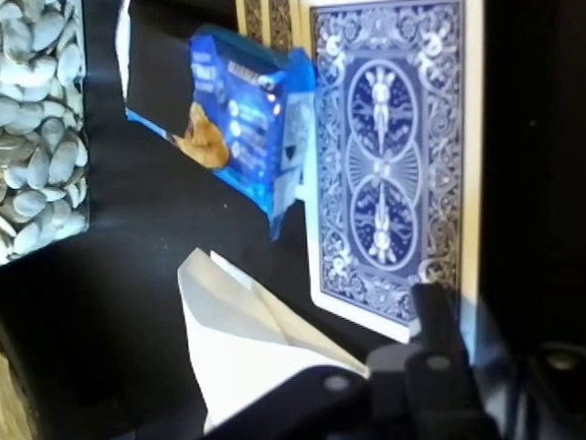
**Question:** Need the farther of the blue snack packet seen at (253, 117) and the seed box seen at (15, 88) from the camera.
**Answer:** The seed box

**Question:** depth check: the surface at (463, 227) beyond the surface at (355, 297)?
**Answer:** No

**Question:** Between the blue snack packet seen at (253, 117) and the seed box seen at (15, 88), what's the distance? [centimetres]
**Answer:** 17.5 cm

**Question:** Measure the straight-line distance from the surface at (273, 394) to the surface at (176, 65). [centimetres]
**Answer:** 16.4 cm

